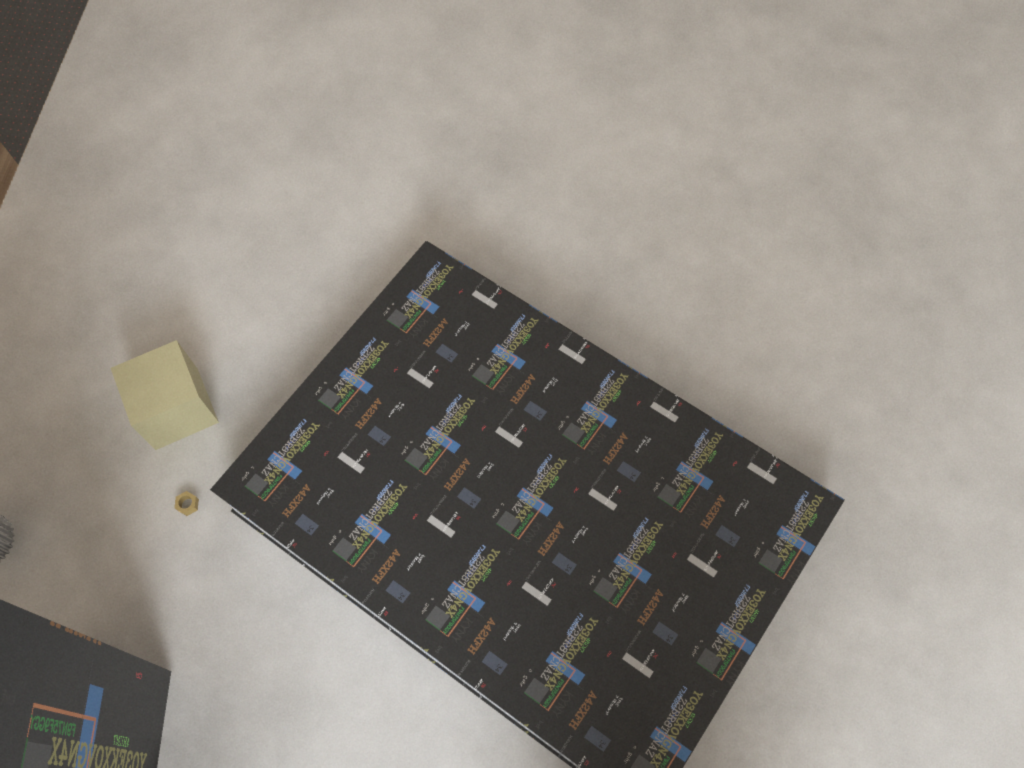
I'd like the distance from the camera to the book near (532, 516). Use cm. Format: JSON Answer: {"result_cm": 43.5}
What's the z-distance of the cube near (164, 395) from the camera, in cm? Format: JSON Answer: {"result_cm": 46.2}
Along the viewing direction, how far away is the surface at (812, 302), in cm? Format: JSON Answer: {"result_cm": 51.3}
